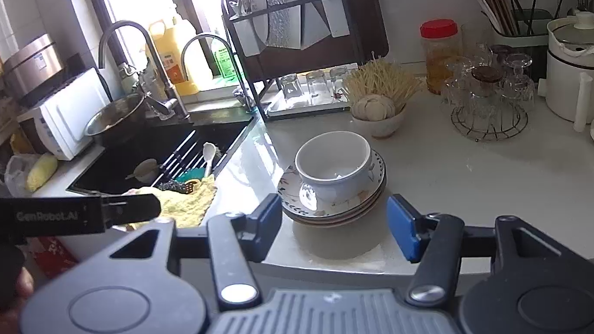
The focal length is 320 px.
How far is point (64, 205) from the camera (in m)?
0.120
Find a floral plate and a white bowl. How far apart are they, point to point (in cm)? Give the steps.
Floral plate: at (299, 201), depth ≈ 52.3 cm
White bowl: at (332, 162), depth ≈ 56.1 cm
Difference in the image plane ≈ 8.4 cm
Depth difference = 56.1 − 52.3 = 3.8 cm
Distance = √(difference in the image plane² + depth difference²) = √(8.4² + 3.8²) = 9.2 cm
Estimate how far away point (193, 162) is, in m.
0.940
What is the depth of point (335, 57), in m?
0.777
